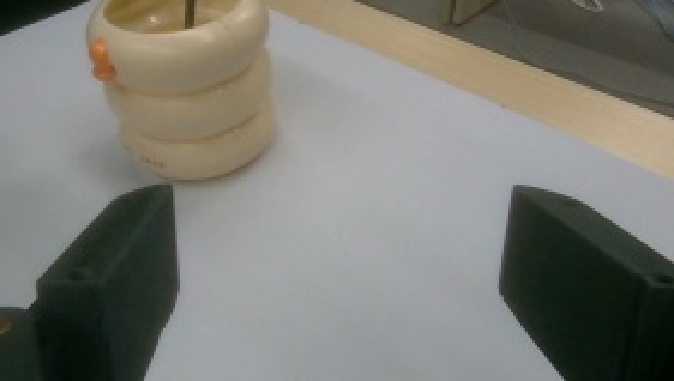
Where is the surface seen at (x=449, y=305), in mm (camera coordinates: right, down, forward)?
(56, 57, 267)

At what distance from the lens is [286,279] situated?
0.903 ft

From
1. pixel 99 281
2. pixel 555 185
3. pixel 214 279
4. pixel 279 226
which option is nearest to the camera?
pixel 99 281

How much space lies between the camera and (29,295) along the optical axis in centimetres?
26.2

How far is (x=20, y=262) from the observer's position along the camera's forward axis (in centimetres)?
27.7

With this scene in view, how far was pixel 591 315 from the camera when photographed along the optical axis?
8.0cm

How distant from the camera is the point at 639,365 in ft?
0.24

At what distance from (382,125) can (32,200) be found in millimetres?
234

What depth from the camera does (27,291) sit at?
264 millimetres

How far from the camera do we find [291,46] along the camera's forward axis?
44.2 centimetres

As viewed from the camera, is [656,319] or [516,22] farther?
[516,22]

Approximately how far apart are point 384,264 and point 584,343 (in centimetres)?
20.4

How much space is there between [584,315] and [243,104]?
24.5cm

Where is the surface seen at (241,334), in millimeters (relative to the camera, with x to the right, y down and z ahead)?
(-47, 70, 252)

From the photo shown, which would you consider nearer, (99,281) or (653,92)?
(99,281)

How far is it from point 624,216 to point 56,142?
36.6cm

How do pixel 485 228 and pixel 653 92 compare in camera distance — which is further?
pixel 653 92

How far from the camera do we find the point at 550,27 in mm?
1916

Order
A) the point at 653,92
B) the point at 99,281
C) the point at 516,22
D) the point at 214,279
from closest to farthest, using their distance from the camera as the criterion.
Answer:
1. the point at 99,281
2. the point at 214,279
3. the point at 653,92
4. the point at 516,22

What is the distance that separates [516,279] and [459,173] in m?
0.24

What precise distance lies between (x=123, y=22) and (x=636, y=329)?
1.018ft

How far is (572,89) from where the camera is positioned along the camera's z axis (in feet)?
1.46

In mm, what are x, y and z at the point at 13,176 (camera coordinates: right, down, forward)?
(-213, -9, 325)
